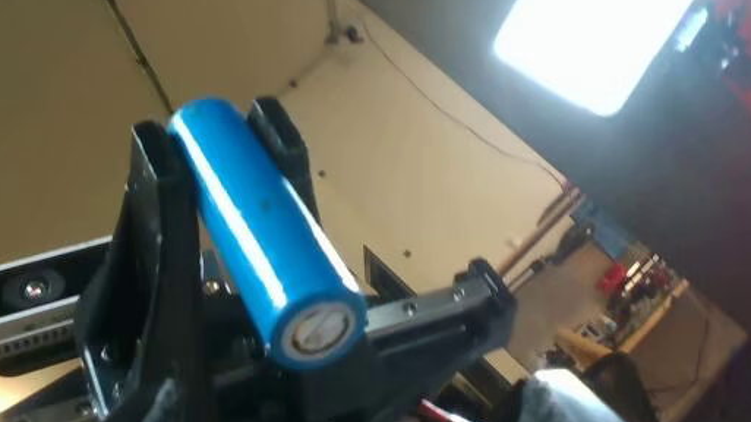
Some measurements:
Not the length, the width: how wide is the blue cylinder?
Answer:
0.018 m
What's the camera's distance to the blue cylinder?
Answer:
0.144 m
